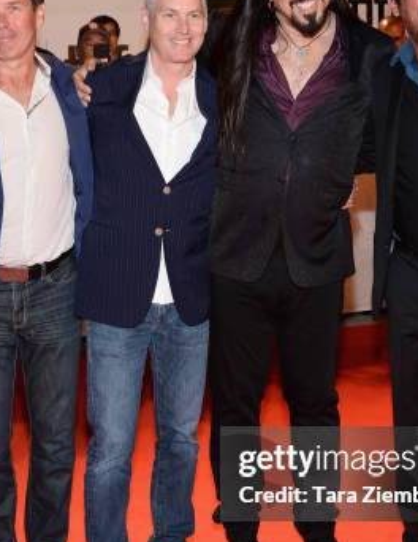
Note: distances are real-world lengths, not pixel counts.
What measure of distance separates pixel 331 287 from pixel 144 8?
3.09 feet

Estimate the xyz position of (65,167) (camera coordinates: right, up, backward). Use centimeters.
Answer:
(-40, 29, -290)

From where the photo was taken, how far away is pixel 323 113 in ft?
9.33

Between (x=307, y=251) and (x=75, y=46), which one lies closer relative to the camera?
(x=307, y=251)

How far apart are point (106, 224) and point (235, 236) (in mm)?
360

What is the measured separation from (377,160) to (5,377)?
1245 mm

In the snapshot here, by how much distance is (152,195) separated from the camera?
2.78 m

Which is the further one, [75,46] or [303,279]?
[75,46]

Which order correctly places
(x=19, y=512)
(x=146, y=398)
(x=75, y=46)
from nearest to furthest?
(x=19, y=512), (x=146, y=398), (x=75, y=46)

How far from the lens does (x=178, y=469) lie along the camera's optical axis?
307 cm

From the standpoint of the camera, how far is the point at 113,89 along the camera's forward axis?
284cm

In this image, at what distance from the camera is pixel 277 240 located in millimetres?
2890

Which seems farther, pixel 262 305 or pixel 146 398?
pixel 146 398

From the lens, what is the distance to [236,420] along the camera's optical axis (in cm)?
310

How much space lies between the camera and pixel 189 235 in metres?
2.84

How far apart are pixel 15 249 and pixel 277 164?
30.4 inches

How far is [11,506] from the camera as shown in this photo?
3.15 metres

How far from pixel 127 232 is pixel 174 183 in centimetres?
19

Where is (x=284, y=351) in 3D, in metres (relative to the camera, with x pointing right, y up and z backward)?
(0.23, -0.24, -3.06)

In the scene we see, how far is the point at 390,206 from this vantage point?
9.28 feet

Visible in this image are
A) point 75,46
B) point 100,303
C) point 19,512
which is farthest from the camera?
point 75,46

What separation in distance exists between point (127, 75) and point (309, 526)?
1.52 m

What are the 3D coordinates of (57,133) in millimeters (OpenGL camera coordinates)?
(-422, 382, -2877)
